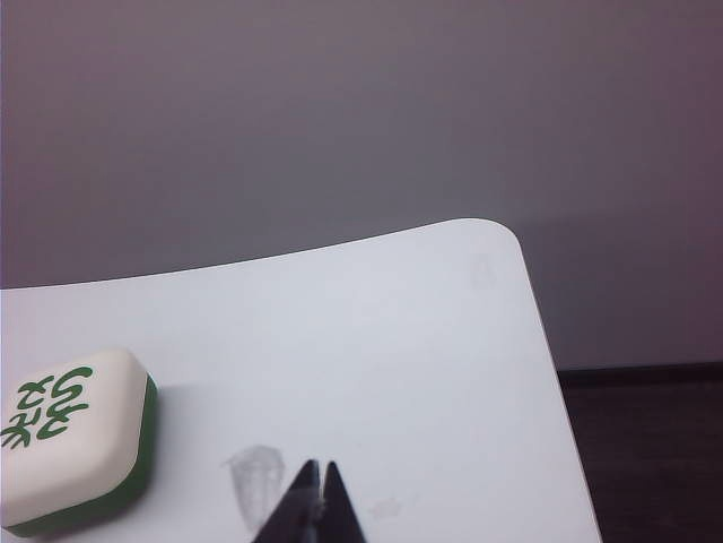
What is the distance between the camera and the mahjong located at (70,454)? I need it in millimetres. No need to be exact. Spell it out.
Two hundred eighty-three millimetres
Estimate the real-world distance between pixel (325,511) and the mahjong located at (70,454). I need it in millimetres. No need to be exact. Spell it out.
Two hundred sixty millimetres
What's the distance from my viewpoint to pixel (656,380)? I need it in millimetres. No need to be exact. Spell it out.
One thousand one hundred nineteen millimetres
